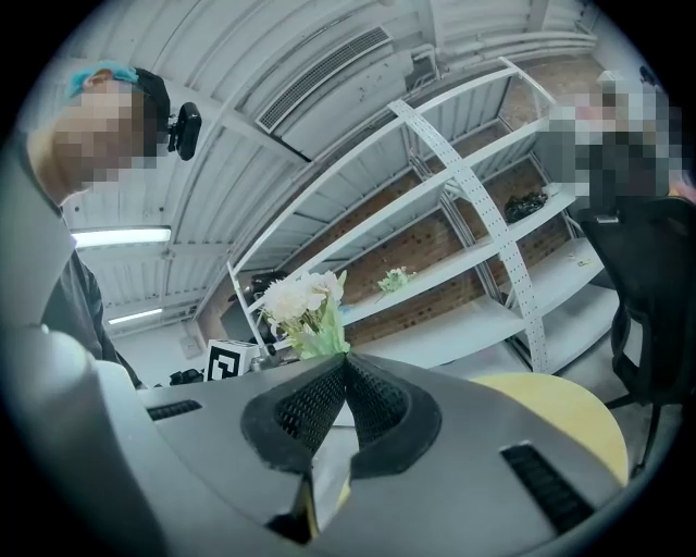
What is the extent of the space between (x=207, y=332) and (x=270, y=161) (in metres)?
4.887

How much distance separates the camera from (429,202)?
3.290 ft

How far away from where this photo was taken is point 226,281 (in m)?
2.792

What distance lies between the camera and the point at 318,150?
1.433 meters

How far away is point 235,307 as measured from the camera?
190.4cm

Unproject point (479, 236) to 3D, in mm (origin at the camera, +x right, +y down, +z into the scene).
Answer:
(1068, -321, 1122)

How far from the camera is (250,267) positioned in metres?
1.565

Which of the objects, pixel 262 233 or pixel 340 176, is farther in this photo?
pixel 262 233

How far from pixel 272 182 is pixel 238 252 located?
125.8 centimetres

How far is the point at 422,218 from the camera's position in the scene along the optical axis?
1.269m

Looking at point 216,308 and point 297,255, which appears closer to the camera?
point 297,255

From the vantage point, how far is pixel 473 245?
1072 mm

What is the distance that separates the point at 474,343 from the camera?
0.718 m

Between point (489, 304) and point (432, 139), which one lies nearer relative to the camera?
point (432, 139)

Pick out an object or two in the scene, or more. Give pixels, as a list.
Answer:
- flowers [305,305]

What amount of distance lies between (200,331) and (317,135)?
6.168m

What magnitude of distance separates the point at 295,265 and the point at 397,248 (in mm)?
1209

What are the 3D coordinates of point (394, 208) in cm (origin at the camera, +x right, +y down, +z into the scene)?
(23.1, -34.4, 78.7)
